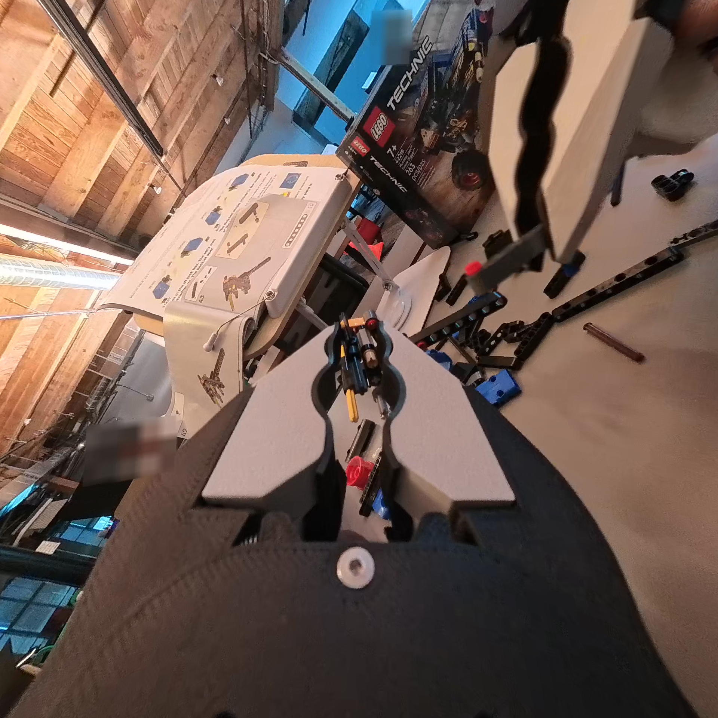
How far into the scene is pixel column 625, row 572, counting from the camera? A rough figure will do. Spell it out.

thirteen centimetres

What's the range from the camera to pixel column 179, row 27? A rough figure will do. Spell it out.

three hundred fifty-two centimetres

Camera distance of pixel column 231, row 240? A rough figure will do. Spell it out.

forty centimetres

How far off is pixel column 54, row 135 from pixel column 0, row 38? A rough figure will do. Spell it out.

ninety-nine centimetres

